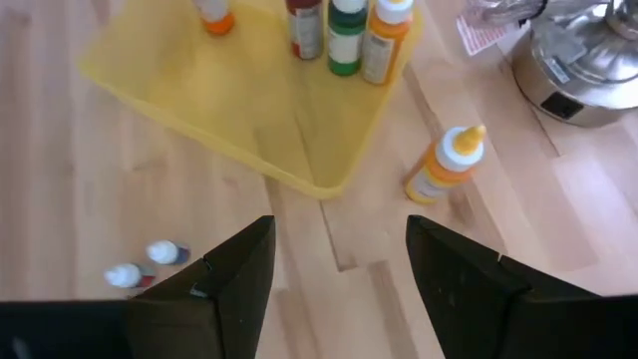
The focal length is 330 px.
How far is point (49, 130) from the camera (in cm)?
32.7
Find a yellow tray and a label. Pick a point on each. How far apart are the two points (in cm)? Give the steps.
Yellow tray: pixel (260, 103), depth ≈ 33.0 cm
Label: pixel (380, 45), depth ≈ 27.6 cm
Offset in the image plane ≈ 11.7 cm
Depth offset = 33.0 - 27.6 = 5.4 cm
Distance = √(offset in the image plane² + depth offset²) = √(11.7² + 5.4²) = 12.9 cm
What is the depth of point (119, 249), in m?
0.289
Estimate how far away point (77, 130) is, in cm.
32.6
